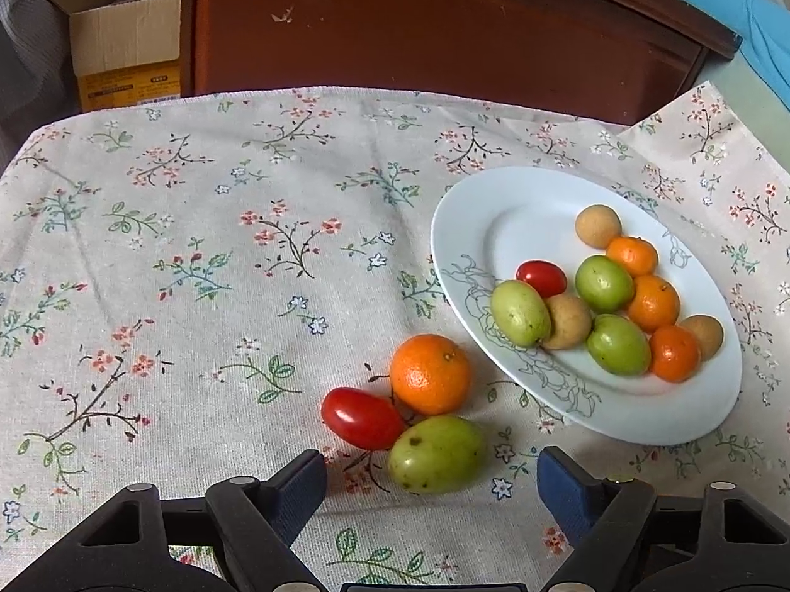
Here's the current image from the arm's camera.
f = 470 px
Query: Measured from the camera, is the white plate located at 502,217 closer or farther than the red cherry tomato located at 362,419? Return JSON.
Result: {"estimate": "farther"}
Query: Reply with right or left: which side of the flowered cloth located at 167,285 is the green fruit located at 439,455 on in the image? Return JSON.
Result: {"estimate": "right"}
Query: With respect to the picture, does the white plate located at 502,217 head down or up to reach the green fruit located at 439,455? Return JSON.
Result: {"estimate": "down"}
Query: In camera depth, does carrying the white plate located at 502,217 to the green fruit located at 439,455 take it farther from the lens or closer to the lens? Return JSON.
Result: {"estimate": "closer"}
Query: In the picture, would the flowered cloth located at 167,285 be moved right or left to get to the white plate located at 502,217? Return JSON.
Result: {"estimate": "right"}
Query: in this photo, which way does the white plate located at 502,217 have to slide to end up at the red cherry tomato located at 362,419: right or left? Return JSON.
Result: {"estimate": "left"}
Query: Looking at this image, is the red cherry tomato located at 362,419 too wide for a gripper whose fingers open to 0.8 cm? Return JSON.
Result: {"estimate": true}
